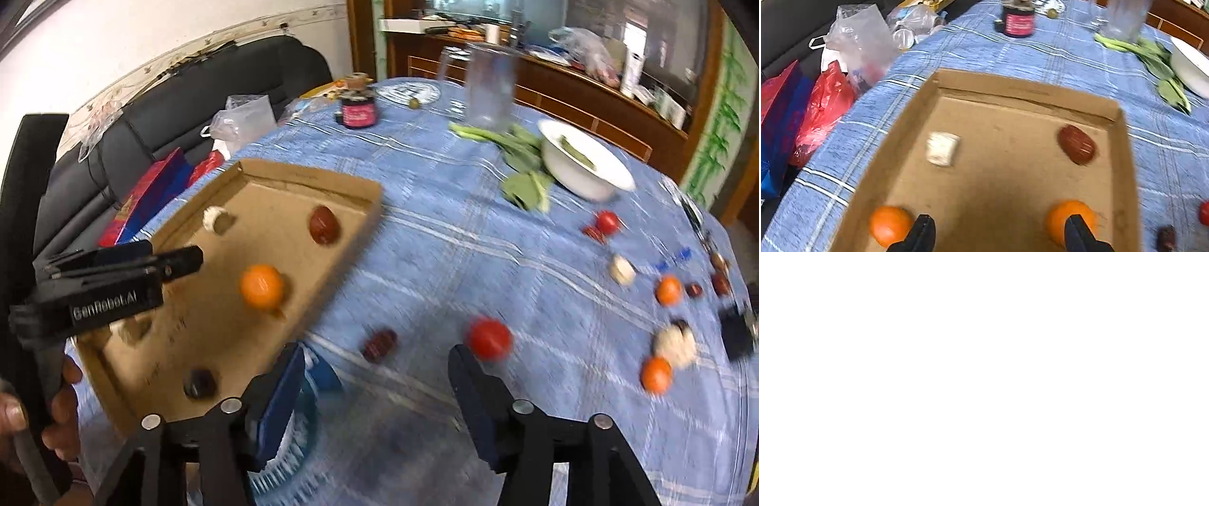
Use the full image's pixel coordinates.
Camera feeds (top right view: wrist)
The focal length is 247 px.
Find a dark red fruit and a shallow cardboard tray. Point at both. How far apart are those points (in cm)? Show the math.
Dark red fruit: pixel (1076, 144), depth ≈ 21.6 cm
Shallow cardboard tray: pixel (1128, 172), depth ≈ 19.4 cm
Gap across the image ≈ 4.9 cm
Depth gap = 21.6 − 19.4 = 2.2 cm
Straight-line distance = √(gap across the image² + depth gap²) = √(4.9² + 2.2²) = 5.4 cm
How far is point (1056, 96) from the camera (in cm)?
24.3
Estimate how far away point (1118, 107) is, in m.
0.232
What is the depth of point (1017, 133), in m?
0.245
